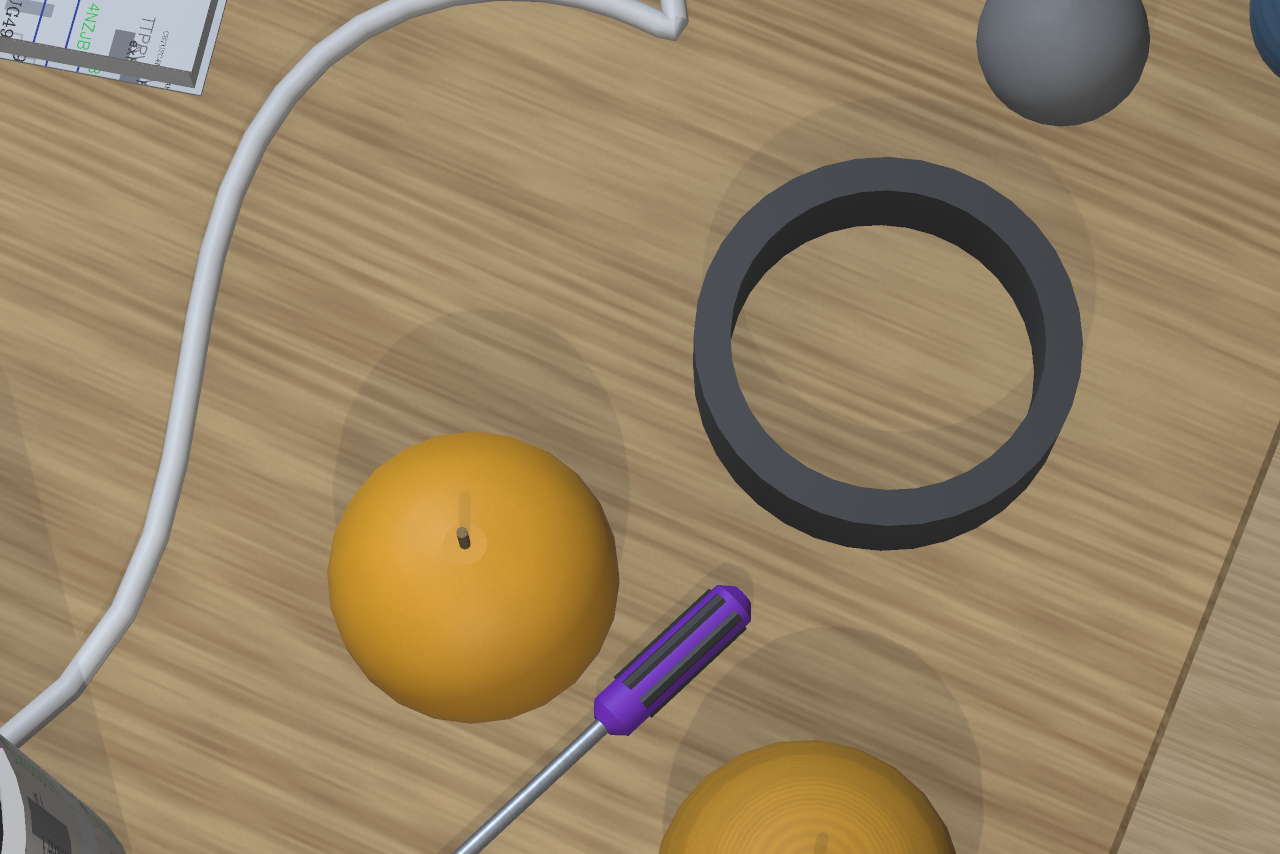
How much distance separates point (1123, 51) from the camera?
696 mm

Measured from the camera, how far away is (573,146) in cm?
72.9

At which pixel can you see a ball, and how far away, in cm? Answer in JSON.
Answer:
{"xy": [1062, 56], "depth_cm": 69.3}

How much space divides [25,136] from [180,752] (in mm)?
166

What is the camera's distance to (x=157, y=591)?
27.41 inches

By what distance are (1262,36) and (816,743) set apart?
0.215m

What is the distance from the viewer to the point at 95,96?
0.734m

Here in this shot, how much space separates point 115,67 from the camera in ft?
2.396

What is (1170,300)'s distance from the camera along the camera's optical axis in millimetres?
715

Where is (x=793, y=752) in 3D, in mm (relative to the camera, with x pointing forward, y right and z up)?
(633, 34, -72)

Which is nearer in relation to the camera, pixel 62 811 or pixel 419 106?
pixel 62 811

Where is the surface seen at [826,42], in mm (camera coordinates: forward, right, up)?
(736, 48, 99)

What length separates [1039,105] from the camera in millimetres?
703

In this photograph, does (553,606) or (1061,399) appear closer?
(553,606)

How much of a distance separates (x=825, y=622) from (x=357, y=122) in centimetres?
17.6

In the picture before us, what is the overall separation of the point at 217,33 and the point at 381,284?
3.21 inches

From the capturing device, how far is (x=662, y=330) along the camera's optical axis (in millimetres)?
714
